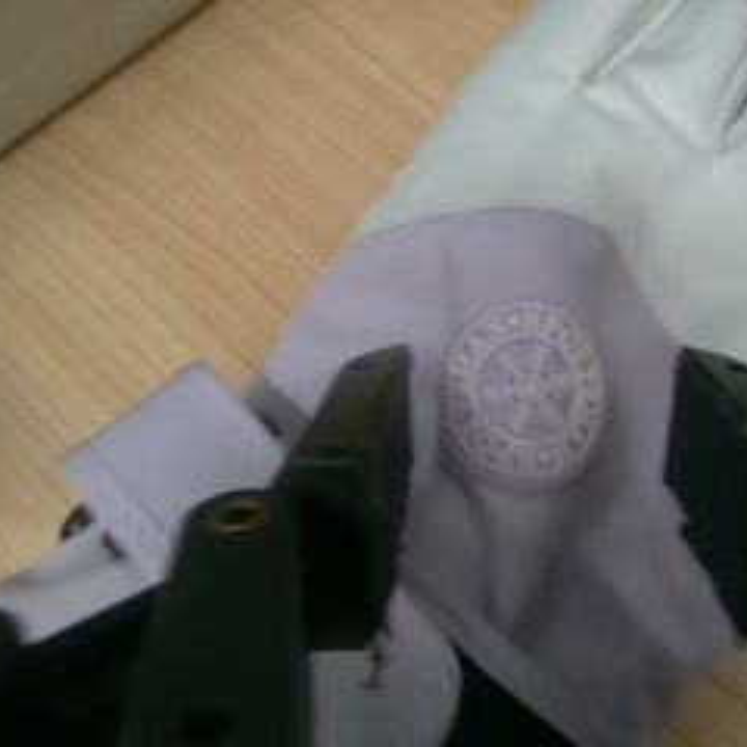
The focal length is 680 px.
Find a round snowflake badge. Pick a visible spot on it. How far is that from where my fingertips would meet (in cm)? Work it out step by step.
Where the fingertips would meet: pixel (528, 425), depth ≈ 11.2 cm
Round snowflake badge: pixel (524, 390), depth ≈ 9.3 cm
Ahead = object depth − fingertip depth = 9.3 − 11.2 = -1.9 cm
Right of the fingertips ≈ -0.2 cm
Down from the fingertips ≈ -0.6 cm
Straight-line distance = √(ahead² + right² + down²) = √((-1.9)² + (-0.2)² + (-0.6)²) = 2.0 cm
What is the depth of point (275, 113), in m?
0.230
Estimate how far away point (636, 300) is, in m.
0.101
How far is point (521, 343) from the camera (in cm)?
9.5
